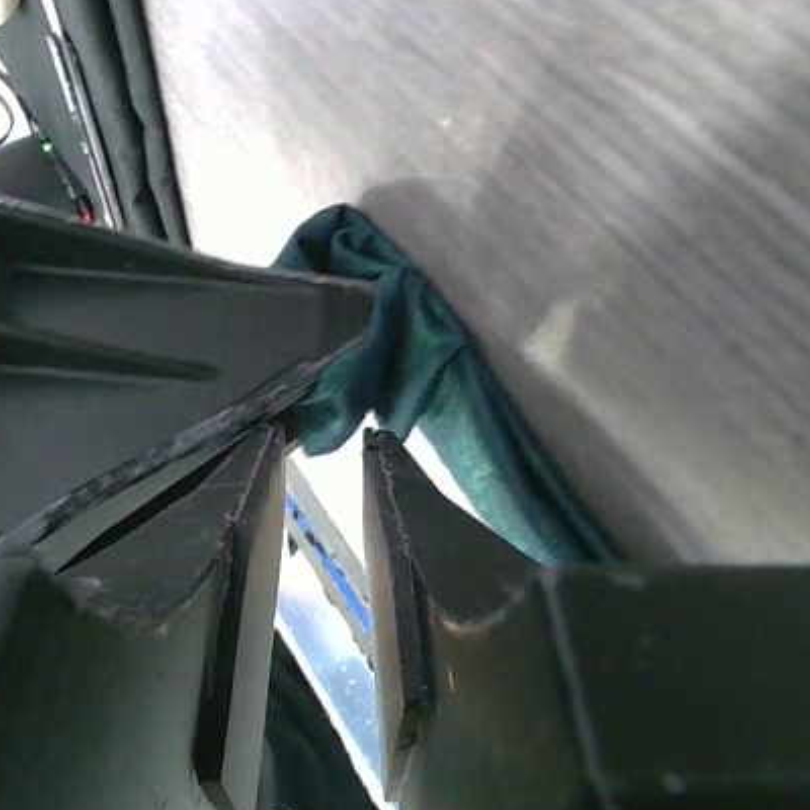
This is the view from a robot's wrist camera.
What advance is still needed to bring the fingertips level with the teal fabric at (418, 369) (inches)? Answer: 0.6 inches
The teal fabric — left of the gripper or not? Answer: no
